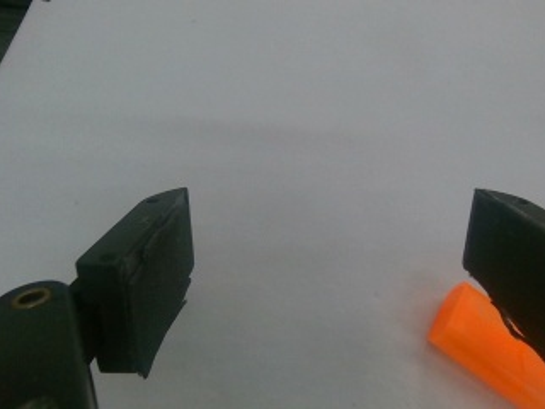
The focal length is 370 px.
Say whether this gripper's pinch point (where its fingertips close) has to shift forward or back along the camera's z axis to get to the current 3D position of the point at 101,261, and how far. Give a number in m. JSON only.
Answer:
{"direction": "back", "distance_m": 0.046}

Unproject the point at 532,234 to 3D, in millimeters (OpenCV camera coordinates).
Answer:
(56, 6, 76)

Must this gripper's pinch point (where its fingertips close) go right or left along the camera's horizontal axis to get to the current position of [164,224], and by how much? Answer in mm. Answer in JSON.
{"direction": "left", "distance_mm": 38}

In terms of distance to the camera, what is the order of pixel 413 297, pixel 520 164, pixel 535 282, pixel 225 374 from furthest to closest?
pixel 520 164
pixel 413 297
pixel 225 374
pixel 535 282

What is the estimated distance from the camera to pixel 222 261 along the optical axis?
0.136 metres

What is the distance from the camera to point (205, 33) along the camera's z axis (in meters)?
0.199

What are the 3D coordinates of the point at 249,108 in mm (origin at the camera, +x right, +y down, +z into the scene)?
(-11, -45, 175)

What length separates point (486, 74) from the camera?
0.213 metres

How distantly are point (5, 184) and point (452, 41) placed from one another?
0.247 metres

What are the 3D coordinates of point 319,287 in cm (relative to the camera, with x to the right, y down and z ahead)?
(1.7, 3.0, 13.5)

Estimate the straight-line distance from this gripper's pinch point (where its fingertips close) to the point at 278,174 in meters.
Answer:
0.051

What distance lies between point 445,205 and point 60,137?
16.6 centimetres

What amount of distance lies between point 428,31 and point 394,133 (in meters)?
0.097

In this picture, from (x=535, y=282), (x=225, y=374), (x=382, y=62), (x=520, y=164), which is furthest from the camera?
(x=382, y=62)

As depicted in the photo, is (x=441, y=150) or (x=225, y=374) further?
(x=441, y=150)

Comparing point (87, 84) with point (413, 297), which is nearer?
point (413, 297)

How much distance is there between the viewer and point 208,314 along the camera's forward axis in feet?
0.412

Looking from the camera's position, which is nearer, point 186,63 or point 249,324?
point 249,324

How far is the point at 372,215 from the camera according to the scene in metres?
0.153

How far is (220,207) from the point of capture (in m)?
0.147

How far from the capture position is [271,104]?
0.585ft

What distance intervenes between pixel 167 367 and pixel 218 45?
0.156 metres

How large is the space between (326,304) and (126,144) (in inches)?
4.09

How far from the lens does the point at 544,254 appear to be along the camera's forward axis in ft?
0.240

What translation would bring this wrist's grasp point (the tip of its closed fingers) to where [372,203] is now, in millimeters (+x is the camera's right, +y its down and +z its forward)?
(27, -2, 45)

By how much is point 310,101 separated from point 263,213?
69mm

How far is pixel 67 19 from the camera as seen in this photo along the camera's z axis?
19.2 centimetres
